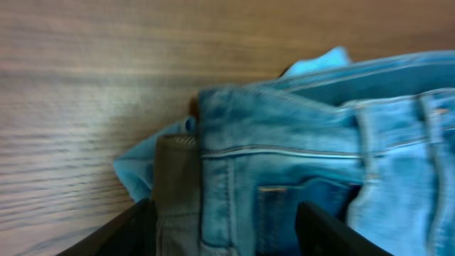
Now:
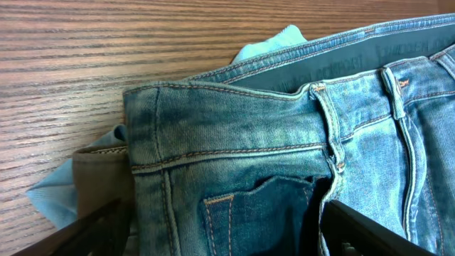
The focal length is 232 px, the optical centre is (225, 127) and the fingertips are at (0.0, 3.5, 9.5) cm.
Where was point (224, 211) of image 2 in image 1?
[274, 200]
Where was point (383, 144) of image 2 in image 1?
[414, 165]
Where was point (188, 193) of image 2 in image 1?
[246, 178]
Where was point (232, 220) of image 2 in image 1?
[280, 209]
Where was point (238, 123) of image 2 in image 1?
[290, 126]
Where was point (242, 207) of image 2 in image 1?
[288, 199]
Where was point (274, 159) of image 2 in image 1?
[318, 161]
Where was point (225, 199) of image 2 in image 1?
[275, 190]
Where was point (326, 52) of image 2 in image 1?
[369, 75]
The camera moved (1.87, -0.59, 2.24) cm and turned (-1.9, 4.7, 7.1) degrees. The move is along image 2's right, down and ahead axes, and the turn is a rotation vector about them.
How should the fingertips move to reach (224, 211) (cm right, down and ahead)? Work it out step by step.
Match in image 1: (274, 200)
Lens distortion: small
Without the rotation = (274, 200) rotated by (1.9, -4.7, -7.1) degrees = (262, 185)
Disparity in x = 262 - 224 = 38 px
Pixels from centre = 262 - 225 = 37 px
Depth = (focal length × move right - pixels from centre × move ahead) / disparity = (232 × 1.87 - 37 × 2.24) / 38 = (433.84 - 82.88) / 38 = 350.96 / 38 = 9.2 cm
Right of the camera = (x - centre x) × depth / focal length = (224 - 225) × 9.2 / 232 = 0.0 cm
Down from the camera = (y - centre y) × depth / focal length = (211 - 127) × 9.2 / 232 = 3.3 cm
From the fingertips = (right, down, depth) - fingertips = (0.0, 3.3, 9.2) - (0.0, 3.5, 9.5) = (0.0, -0.2, -0.3) cm
Between the fingers? yes
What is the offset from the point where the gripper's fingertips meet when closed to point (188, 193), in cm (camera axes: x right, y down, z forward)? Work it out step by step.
Match in image 1: (246, 178)
Lens distortion: small
Without the rotation = (246, 178) rotated by (1.9, -4.7, -7.1) degrees = (232, 168)
Disparity in x = 232 - 188 = 44 px
Pixels from centre = 232 - 225 = 7 px
Depth = (focal length × move right - pixels from centre × move ahead) / disparity = (232 × 1.87 - 7 × 2.24) / 44 = (433.84 - 15.68) / 44 = 418.16 / 44 = 9.5 cm
Right of the camera = (x - centre x) × depth / focal length = (188 - 225) × 9.5 / 232 = -1.5 cm
Down from the camera = (y - centre y) × depth / focal length = (193 - 127) × 9.5 / 232 = 2.7 cm
From the fingertips = (right, down, depth) - fingertips = (-1.5, 2.7, 9.5) - (0.0, 3.5, 9.5) = (-1.5, -0.8, 0.0) cm
Between the fingers? yes
